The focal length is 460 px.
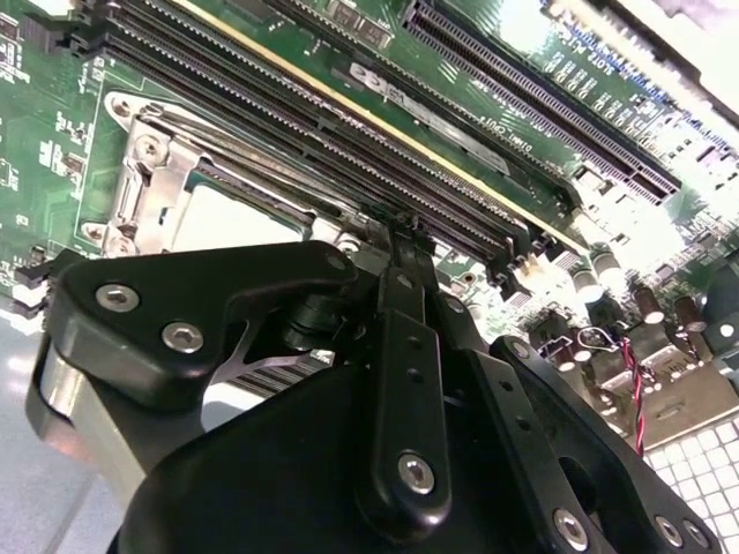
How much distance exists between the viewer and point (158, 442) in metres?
0.07

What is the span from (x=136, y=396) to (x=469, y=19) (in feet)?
0.36

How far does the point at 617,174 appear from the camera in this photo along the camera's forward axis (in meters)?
0.13

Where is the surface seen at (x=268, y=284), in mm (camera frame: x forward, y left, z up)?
(92, 20, -2)

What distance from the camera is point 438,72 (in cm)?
12.2

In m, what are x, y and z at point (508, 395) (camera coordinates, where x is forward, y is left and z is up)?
(0.087, -0.027, -0.023)

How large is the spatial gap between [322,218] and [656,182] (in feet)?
0.32

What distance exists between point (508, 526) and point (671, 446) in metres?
0.13

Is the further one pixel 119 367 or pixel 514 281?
pixel 514 281

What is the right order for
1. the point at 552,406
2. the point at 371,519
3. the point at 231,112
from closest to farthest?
the point at 371,519, the point at 552,406, the point at 231,112

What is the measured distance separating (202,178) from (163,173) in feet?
0.04

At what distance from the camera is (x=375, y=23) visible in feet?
0.38

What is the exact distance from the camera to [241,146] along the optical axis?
13.8 centimetres

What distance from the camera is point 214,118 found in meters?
0.13

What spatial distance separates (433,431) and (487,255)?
9.2cm

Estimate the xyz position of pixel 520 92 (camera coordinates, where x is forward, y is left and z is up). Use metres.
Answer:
(0.113, -0.038, 0.045)

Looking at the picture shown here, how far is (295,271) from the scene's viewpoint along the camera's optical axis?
0.10 metres

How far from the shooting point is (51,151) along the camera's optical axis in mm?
148

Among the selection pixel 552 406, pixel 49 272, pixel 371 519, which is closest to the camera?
pixel 371 519

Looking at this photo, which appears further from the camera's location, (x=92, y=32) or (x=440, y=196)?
(x=440, y=196)

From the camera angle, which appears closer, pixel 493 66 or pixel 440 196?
pixel 493 66

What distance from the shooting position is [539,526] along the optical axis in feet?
0.20

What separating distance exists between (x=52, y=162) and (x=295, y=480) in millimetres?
146
